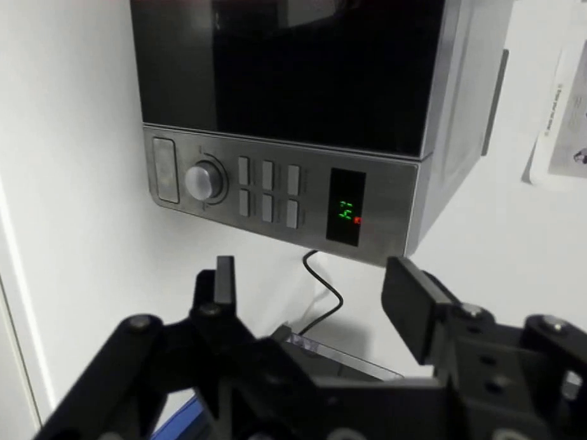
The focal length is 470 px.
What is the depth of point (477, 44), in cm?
30.9
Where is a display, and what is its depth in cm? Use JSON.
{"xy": [346, 195], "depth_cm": 29.7}
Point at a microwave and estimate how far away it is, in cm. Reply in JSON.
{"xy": [321, 99], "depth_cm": 28.8}
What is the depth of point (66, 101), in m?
0.345
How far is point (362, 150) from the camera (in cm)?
28.1
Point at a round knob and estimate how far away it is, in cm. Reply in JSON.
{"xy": [204, 178], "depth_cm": 35.9}
